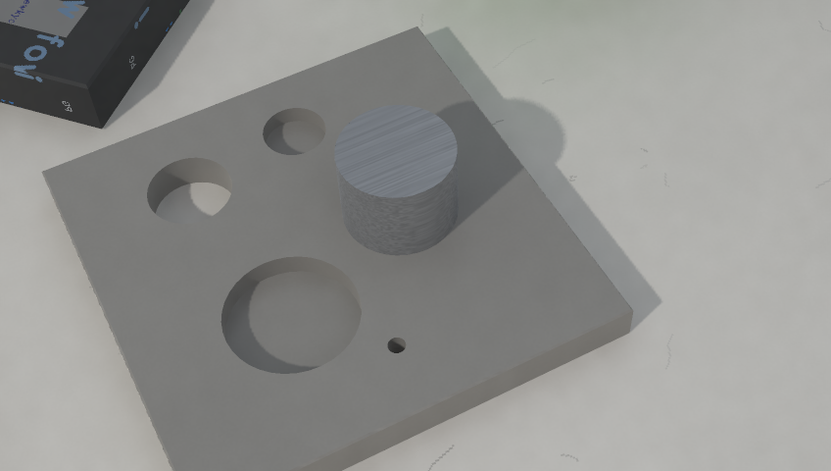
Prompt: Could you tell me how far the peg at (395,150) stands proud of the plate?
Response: 0.9 in

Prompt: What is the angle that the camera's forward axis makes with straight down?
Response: 37 degrees

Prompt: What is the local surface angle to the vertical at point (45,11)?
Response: 90 degrees

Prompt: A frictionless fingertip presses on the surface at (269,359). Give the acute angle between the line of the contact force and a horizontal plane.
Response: 90 degrees

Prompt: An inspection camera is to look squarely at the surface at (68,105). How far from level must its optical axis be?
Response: 0 degrees

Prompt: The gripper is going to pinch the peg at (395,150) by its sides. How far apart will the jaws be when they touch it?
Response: 1.2 in

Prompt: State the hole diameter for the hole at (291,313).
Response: 1.3 in

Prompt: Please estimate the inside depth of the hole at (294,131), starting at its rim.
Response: 0.2 in

